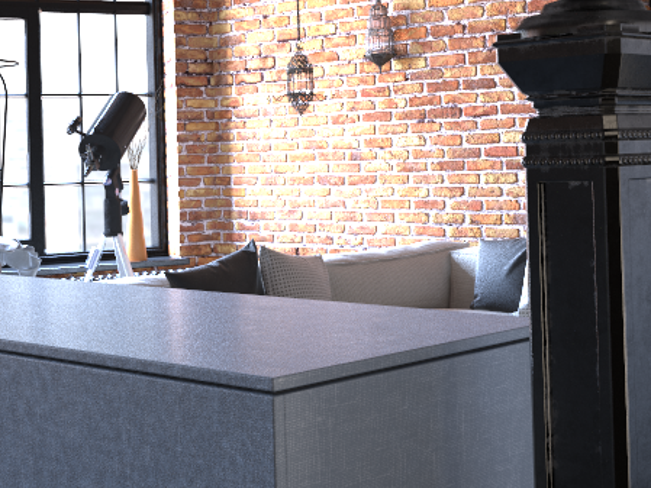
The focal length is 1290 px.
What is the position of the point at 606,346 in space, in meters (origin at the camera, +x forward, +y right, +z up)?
(1.61, 0.35, -0.13)

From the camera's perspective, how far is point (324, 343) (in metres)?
1.91

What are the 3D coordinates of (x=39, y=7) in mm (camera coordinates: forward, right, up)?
(7564, -1650, 1374)

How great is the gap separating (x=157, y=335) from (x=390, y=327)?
0.37 metres

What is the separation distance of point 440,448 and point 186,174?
19.6ft

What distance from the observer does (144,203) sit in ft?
148

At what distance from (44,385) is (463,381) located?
64cm

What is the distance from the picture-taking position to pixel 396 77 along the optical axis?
6664 mm

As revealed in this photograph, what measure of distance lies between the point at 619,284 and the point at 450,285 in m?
4.44

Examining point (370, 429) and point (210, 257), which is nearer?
point (370, 429)

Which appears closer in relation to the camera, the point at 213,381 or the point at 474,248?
the point at 213,381

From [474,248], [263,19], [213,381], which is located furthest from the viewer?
[263,19]

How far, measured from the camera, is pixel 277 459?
1653 mm

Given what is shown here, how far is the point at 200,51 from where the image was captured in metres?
7.71

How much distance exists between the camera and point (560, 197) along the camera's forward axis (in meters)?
1.65

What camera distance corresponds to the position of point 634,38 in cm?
156

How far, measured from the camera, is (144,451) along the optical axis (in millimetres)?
1854

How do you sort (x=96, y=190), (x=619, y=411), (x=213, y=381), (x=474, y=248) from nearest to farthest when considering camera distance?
(x=619, y=411)
(x=213, y=381)
(x=474, y=248)
(x=96, y=190)

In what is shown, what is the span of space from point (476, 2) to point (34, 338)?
177 inches

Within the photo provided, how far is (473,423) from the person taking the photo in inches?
75.3

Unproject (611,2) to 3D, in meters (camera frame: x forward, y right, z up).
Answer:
(1.60, 0.36, 0.31)

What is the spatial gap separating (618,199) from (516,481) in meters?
0.58

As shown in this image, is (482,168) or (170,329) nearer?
(170,329)
